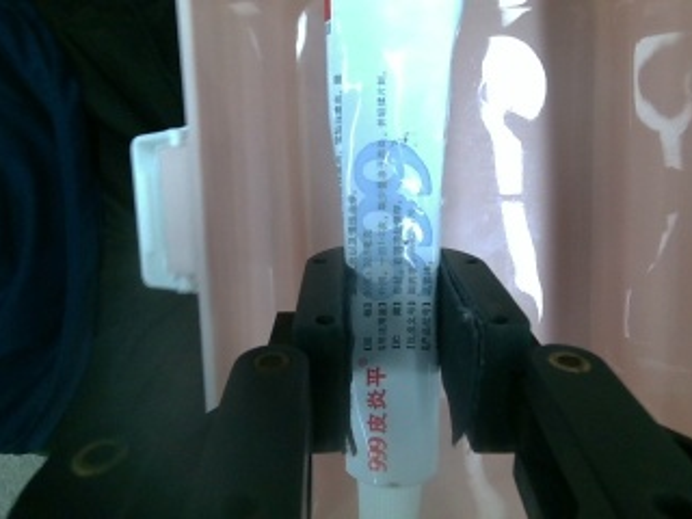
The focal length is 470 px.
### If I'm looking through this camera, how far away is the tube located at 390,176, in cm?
Along the camera's viewing axis, the tube located at 390,176 is 9.1 centimetres out.

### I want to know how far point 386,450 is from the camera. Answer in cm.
From the viewpoint of this photo, point 386,450 is 10.6 centimetres away.

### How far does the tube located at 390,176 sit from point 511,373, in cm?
The real-world distance between point 511,373 and the tube located at 390,176 is approximately 4.2 centimetres.

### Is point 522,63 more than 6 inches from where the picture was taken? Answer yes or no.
Yes.

